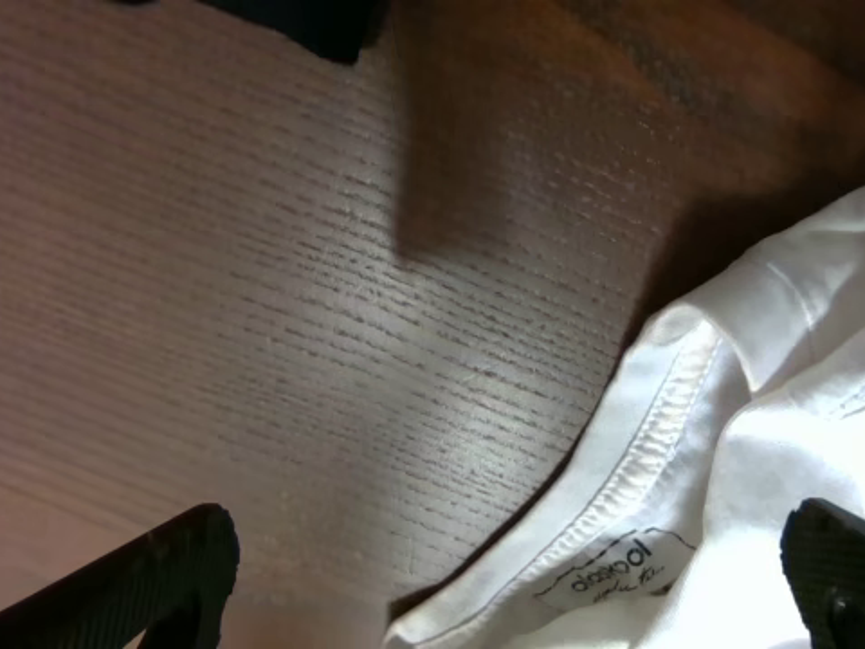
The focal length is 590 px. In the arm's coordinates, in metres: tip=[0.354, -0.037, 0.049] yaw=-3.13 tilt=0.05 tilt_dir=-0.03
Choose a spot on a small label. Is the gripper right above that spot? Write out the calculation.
Small label: at (637, 566)
Spot straight below the gripper: (519, 355)
Error right in the image ≈ 0.036 m
Error up in the image ≈ -0.068 m
Image right, in the arm's axes = (cos(yaw), sin(yaw)) = (cos(-3.13), sin(-3.13)) = (-1.000, -0.012)
Image up, in the arm's axes = (-sin(yaw), cos(yaw)) = (0.012, -1.000)
Move = error right × image right + error up × image up = 0.036 × (-1.000, -0.012) + (-0.068) × (0.012, -1.000) = (-0.037, 0.068) m
New position = tip + move = (0.354, -0.037) + (-0.037, 0.068) = (0.317, 0.031) m
Distance to move = √((-0.037)² + 0.068²) = 0.077 m
Lined up (within 0.02 m)? 0.077 ≥ 0.02, so no
